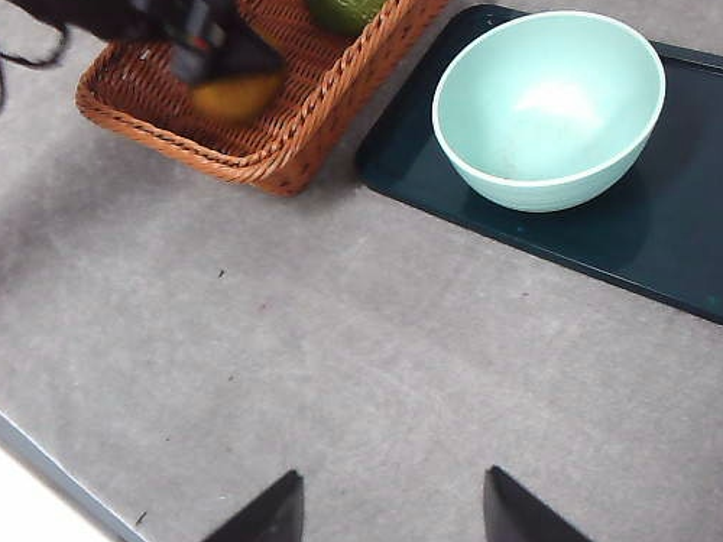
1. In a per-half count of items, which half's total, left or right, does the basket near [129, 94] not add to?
Right.
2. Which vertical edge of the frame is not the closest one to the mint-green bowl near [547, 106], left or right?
Left.
